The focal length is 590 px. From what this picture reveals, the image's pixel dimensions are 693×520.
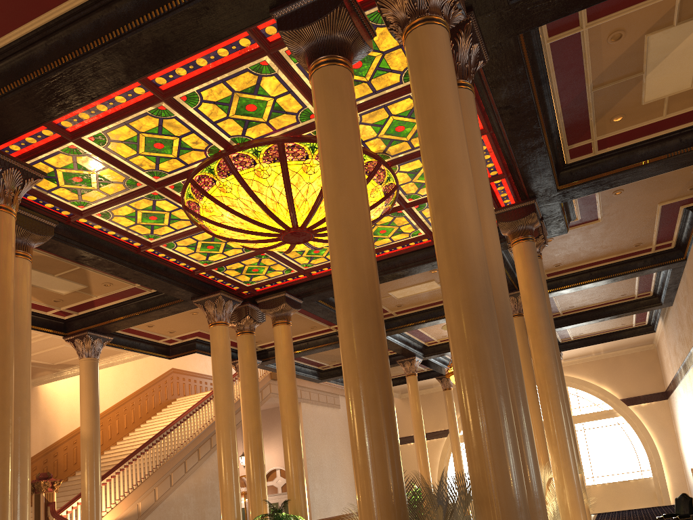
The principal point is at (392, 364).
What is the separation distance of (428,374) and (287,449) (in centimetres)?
1205

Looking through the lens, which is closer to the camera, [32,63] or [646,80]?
[32,63]

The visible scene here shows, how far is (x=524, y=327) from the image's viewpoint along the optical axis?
1299cm

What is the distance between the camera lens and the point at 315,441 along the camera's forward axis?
2269 cm

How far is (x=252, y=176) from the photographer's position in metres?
7.10

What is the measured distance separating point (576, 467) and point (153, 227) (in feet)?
22.9

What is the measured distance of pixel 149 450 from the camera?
14.6 m

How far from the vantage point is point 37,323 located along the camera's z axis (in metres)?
11.3

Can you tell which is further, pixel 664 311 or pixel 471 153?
pixel 664 311

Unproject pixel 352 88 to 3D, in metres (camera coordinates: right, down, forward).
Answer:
(-0.36, -2.23, 4.74)

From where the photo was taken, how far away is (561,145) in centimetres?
794

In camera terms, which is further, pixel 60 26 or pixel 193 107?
pixel 193 107

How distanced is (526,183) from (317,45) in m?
4.31

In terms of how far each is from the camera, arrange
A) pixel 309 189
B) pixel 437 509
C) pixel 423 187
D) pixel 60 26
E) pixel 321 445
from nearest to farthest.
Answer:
pixel 437 509, pixel 60 26, pixel 309 189, pixel 423 187, pixel 321 445

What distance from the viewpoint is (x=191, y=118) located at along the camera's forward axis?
6.31 meters

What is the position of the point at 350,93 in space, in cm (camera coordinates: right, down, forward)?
(-37, -217, 470)

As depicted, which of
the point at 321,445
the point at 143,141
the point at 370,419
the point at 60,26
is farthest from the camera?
the point at 321,445

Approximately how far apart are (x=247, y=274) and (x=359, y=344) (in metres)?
7.16

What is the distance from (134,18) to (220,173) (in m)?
2.39

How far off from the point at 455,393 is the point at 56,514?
17832mm

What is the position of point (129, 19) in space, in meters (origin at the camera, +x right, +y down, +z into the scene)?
(-2.19, -2.82, 4.80)

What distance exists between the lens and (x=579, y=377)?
24.8m

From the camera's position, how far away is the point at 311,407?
22.9 m
